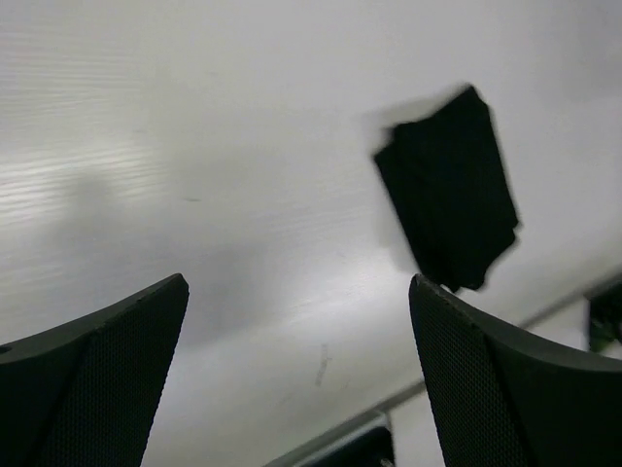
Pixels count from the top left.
Which is at a greater distance from the camera, the surface at x=568, y=78 or the surface at x=327, y=403?
the surface at x=568, y=78

Which is at a greater distance from the camera, the surface at x=437, y=238 or the surface at x=532, y=63?
the surface at x=532, y=63

Which is at a greater distance from the camera, the surface at x=276, y=444 or the surface at x=529, y=253?
the surface at x=529, y=253

Not the pixel distance, the real one: how far is the surface at x=529, y=253 from the surface at x=437, y=238?
7.4 inches

Depth reading at the surface at x=592, y=81?
21.4 inches

